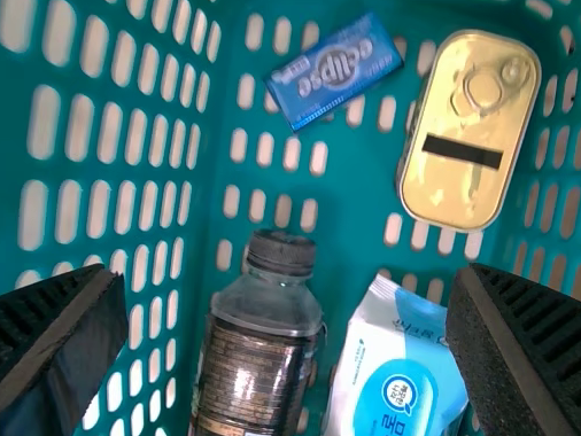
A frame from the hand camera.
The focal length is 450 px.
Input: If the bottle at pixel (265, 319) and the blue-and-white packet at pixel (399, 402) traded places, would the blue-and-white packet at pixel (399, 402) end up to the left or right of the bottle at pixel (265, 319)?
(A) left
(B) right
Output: (A)
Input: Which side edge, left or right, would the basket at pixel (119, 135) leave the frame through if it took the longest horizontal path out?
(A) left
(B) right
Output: (B)
